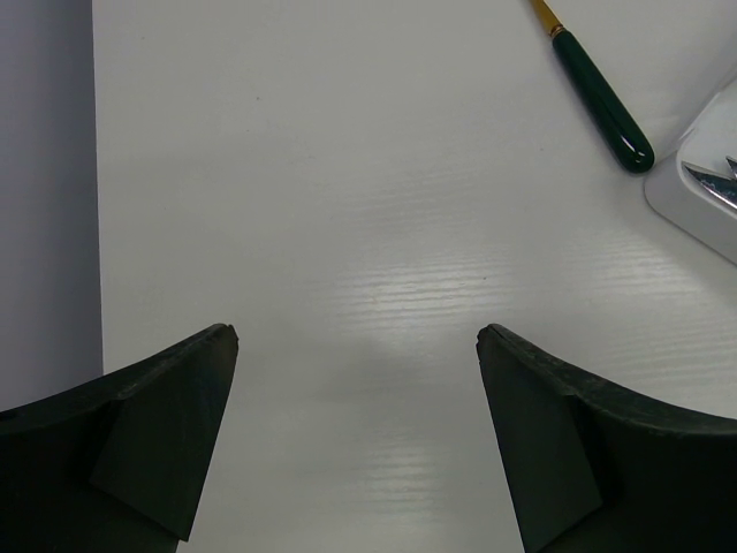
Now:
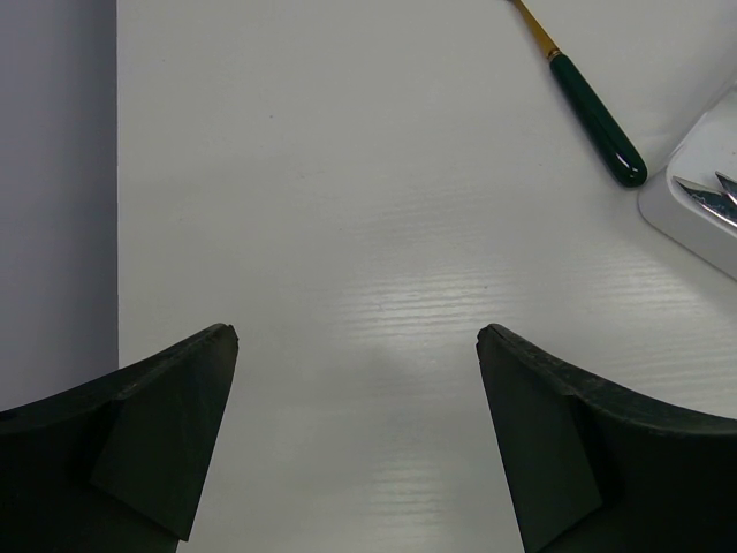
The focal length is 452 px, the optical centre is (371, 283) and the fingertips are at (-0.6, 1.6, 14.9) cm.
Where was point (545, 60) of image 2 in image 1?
[547, 38]
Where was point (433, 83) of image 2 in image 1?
[429, 63]
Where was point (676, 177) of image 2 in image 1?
[685, 162]
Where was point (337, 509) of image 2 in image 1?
[333, 506]
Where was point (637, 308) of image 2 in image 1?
[641, 299]
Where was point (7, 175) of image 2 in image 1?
out of view
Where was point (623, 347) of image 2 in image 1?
[626, 340]
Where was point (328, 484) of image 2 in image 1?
[323, 480]
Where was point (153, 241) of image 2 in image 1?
[138, 229]
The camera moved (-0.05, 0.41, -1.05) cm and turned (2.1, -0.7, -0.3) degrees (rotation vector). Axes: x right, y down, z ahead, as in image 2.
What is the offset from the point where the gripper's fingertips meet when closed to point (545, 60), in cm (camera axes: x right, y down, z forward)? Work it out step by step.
Match in image 1: (547, 38)
Lens distortion: small
Corrected for the turn = (547, 38) rotated by (-2.1, 0.7, 0.3) degrees = (551, 59)
Parallax in x = 551 - 545 = 6 px, too small to triangulate
Estimated depth ≈ 25.4 cm
Right of the camera = (x - centre x) · depth / focal length = (545 - 371) · 25.4 / 452 = 9.8 cm
Down from the camera = (y - centre y) · depth / focal length = (60 - 283) · 25.4 / 452 = -12.5 cm
From the fingertips = (right, down, depth) - fingertips = (9.8, -12.5, 25.4) - (-0.6, 1.6, 14.9) = (10.4, -14.1, 10.5) cm
Would the fingertips close on that exact spot? no
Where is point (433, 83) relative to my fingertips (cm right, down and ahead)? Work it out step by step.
Match in image 1: (429, 63)
Lens distortion: small
Corrected for the turn = (429, 63) rotated by (-2.1, 0.7, 0.3) degrees = (435, 83)
Parallax in x = 435 - 433 = 2 px, too small to triangulate
Estimated depth ≈ 26.7 cm
Right of the camera = (x - centre x) · depth / focal length = (433 - 371) · 26.7 / 452 = 3.7 cm
Down from the camera = (y - centre y) · depth / focal length = (83 - 283) · 26.7 / 452 = -11.8 cm
From the fingertips = (right, down, depth) - fingertips = (3.7, -11.8, 26.7) - (-0.6, 1.6, 14.9) = (4.3, -13.4, 11.8) cm
Would the fingertips close on that exact spot? no
